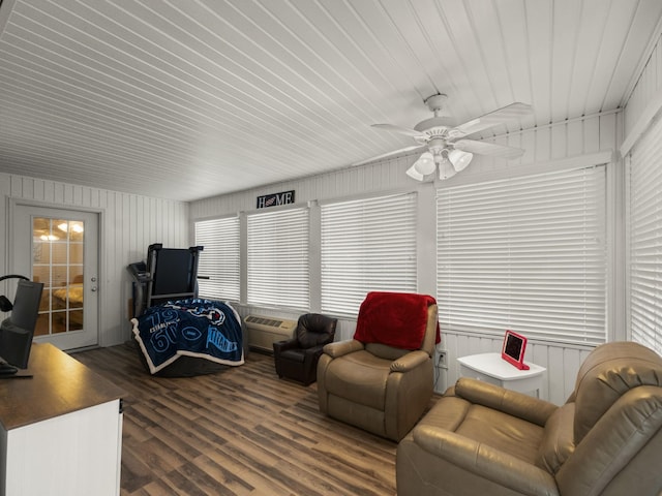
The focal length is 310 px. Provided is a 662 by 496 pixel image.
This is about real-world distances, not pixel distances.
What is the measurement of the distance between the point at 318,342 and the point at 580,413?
2.98m

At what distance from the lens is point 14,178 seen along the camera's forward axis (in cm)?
425

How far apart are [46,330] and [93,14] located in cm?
492

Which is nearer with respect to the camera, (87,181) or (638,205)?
(638,205)

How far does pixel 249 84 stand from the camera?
217 centimetres

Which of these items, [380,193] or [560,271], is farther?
[380,193]

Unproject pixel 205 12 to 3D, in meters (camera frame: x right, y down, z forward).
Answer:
(-0.62, -1.16, 1.54)

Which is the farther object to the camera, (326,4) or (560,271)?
(560,271)

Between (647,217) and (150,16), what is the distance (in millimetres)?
3164

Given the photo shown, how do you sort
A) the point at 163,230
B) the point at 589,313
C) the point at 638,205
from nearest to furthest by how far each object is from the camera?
the point at 638,205
the point at 589,313
the point at 163,230

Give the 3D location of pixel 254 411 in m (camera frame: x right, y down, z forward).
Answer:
(-0.73, 1.58, 3.00)

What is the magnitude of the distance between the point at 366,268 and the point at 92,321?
15.0 feet

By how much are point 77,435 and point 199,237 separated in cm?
512

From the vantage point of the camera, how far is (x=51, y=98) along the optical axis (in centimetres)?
230

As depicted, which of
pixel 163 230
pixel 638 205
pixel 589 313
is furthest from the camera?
pixel 163 230

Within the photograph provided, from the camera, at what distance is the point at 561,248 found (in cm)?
275

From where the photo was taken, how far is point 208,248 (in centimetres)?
602

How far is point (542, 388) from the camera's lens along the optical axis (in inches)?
109

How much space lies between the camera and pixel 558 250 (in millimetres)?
2762

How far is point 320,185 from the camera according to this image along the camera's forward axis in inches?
174

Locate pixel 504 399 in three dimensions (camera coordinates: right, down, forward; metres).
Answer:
(1.10, 0.96, 1.98)

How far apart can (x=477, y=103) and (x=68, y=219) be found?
579 centimetres

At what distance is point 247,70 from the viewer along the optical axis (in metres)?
2.01
